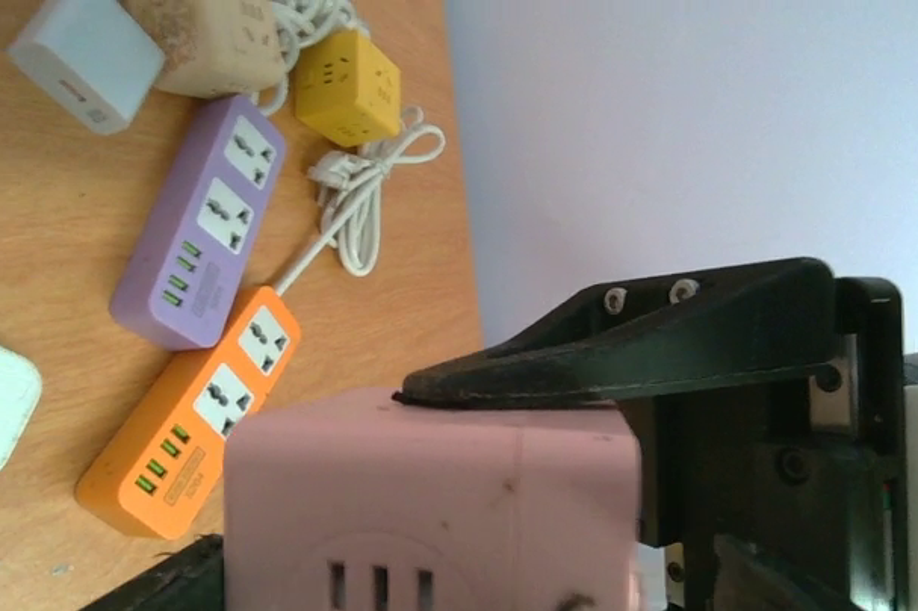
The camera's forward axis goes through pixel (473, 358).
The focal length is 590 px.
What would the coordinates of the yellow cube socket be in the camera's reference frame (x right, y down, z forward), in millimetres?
[-90, -199, 427]

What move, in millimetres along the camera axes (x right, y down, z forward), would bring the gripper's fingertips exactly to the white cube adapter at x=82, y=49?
[-183, -179, 179]

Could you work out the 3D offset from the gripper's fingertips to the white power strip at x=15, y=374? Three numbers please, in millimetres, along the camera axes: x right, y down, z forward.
[-198, -27, 158]

